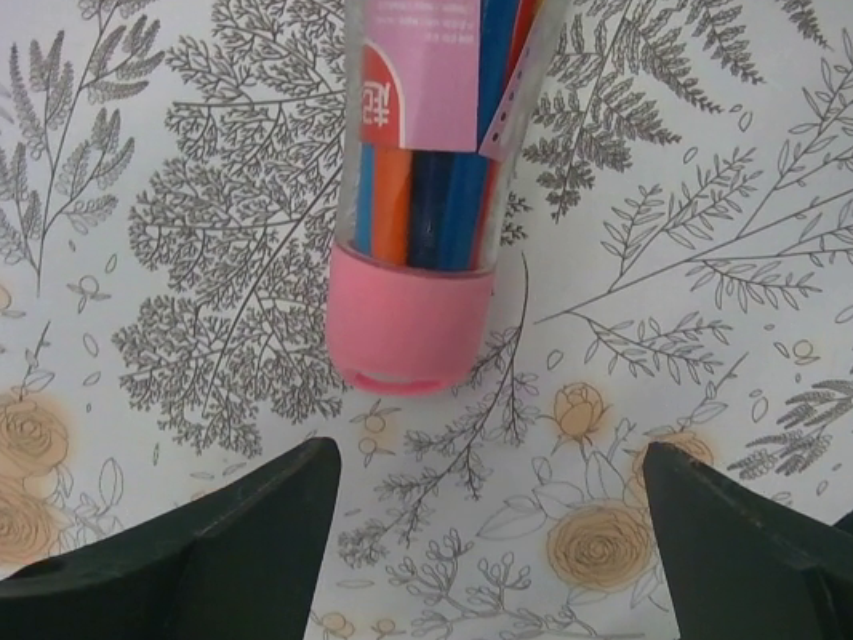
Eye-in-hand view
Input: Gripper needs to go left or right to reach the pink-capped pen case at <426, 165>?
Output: left
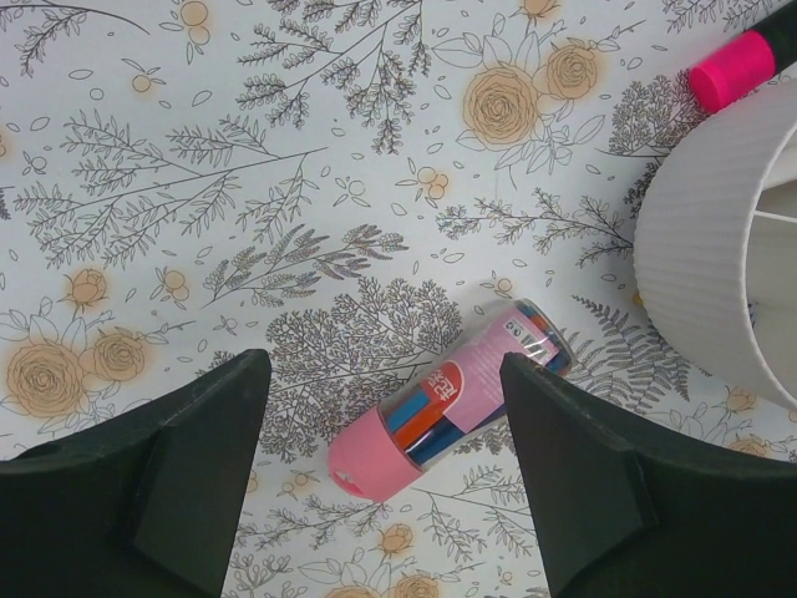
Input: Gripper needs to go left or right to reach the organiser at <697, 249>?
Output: right
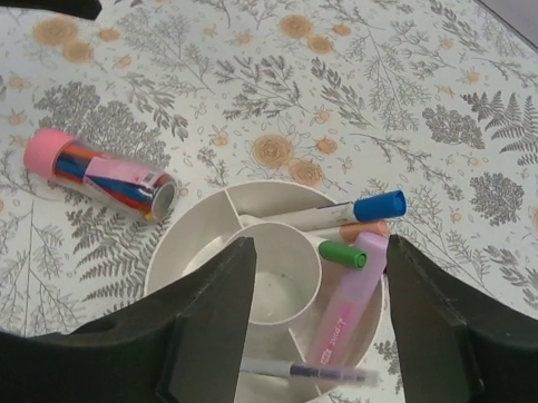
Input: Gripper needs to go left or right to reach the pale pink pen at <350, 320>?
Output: right
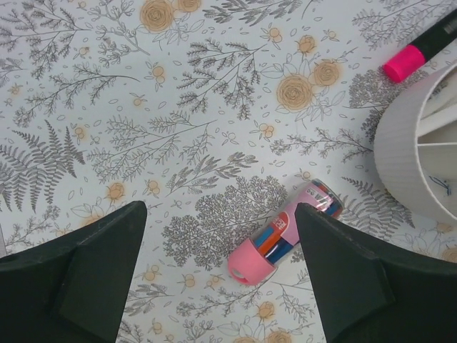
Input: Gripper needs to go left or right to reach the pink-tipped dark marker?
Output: right
